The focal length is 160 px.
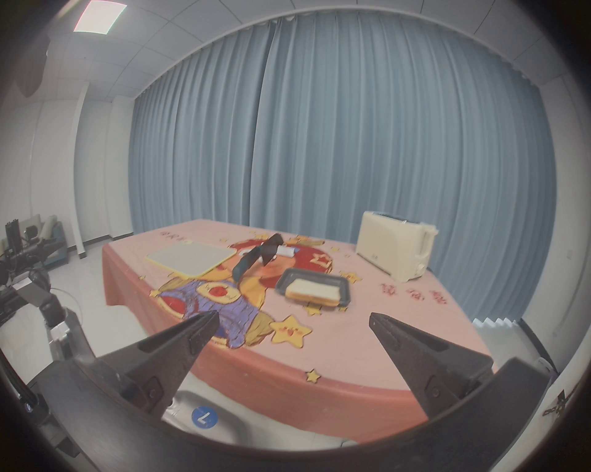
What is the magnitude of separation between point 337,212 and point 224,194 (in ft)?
3.353

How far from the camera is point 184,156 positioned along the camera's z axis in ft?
4.788

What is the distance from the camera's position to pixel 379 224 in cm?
44.8

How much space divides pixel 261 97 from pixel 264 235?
1.187 meters

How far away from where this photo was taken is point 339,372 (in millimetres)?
160

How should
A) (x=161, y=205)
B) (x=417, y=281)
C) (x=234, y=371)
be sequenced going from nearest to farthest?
(x=234, y=371)
(x=417, y=281)
(x=161, y=205)

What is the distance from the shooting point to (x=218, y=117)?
3.940 feet

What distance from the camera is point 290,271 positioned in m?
0.393

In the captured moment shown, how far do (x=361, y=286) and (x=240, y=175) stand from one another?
1.269 m

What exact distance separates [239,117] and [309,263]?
4.657ft

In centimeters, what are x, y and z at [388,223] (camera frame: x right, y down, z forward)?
(26.5, -3.4, 41.7)

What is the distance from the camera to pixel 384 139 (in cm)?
90.7

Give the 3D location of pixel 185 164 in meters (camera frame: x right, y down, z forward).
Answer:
(-1.224, -0.795, 1.477)

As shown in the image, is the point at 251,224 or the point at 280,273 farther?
the point at 251,224

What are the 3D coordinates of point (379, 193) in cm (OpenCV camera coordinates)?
(58.1, -29.4, 100.8)

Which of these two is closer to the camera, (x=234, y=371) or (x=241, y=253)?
(x=234, y=371)

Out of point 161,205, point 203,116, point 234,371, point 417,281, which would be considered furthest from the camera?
point 161,205

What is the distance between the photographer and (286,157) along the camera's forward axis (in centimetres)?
115.8

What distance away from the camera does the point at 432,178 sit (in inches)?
33.82

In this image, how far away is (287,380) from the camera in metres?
0.154

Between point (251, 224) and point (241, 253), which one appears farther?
point (251, 224)

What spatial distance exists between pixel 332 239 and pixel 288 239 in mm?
597

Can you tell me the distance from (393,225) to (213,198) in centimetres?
153.1
